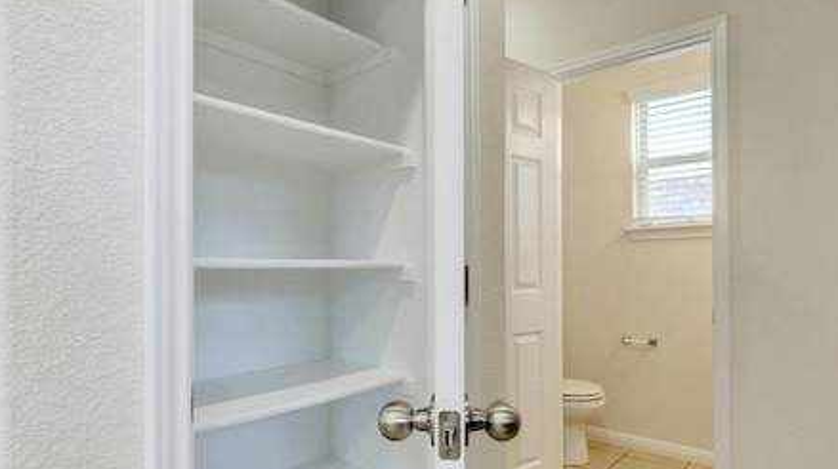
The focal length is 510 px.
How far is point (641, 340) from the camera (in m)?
3.121
